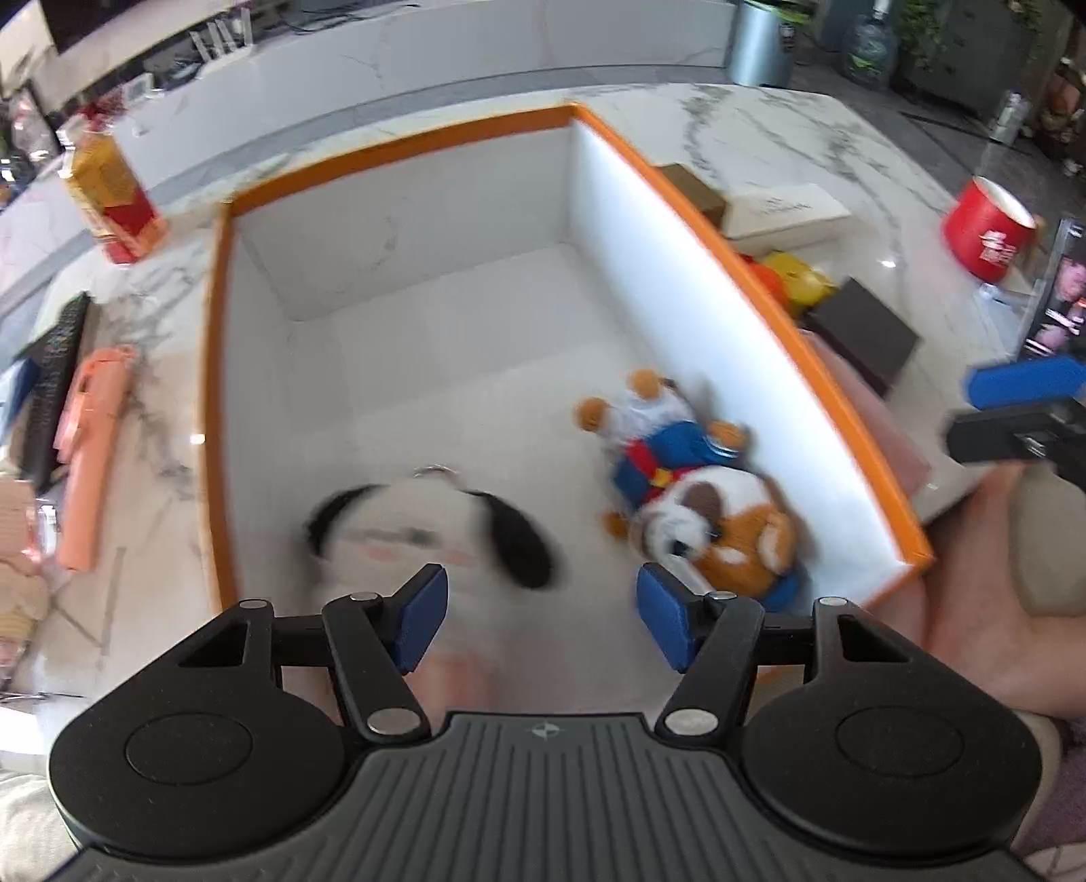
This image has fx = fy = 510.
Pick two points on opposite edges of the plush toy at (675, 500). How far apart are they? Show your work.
Actual span ≈ 6.9 cm
Endpoints: (641, 553), (727, 422)
Apparent span = √((727 − 641)² + (553 − 422)²) = 157 px
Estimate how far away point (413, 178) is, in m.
0.260
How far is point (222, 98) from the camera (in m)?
1.053
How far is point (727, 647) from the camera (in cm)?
8.0
